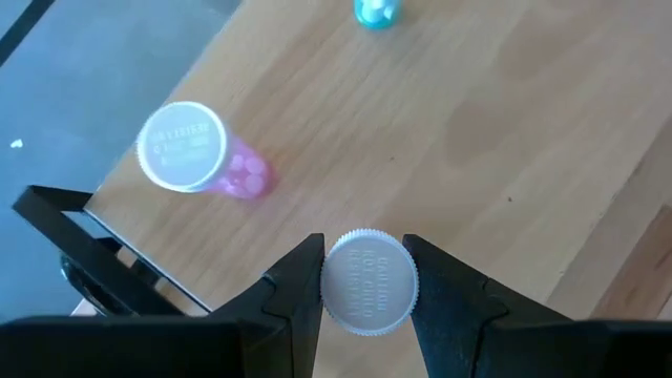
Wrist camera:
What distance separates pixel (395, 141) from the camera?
0.5 ft
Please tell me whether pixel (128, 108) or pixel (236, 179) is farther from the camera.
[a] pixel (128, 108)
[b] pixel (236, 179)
a
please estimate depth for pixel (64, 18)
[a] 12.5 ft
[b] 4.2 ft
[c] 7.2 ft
b
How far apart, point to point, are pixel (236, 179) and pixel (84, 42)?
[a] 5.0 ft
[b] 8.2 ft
a
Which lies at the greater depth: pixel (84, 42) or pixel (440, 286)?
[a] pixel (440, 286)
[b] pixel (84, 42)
b
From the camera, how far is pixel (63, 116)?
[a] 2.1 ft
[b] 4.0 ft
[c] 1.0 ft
b
